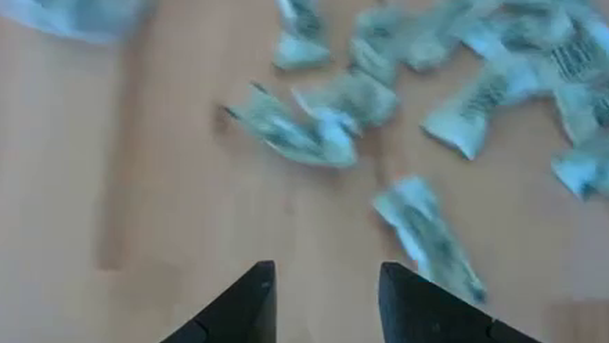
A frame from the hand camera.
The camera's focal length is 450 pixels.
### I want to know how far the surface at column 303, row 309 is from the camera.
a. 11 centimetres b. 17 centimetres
b

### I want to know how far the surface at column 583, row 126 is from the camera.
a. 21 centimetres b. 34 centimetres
a

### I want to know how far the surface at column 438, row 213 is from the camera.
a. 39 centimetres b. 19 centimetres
b

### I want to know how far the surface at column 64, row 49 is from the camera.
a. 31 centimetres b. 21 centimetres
b

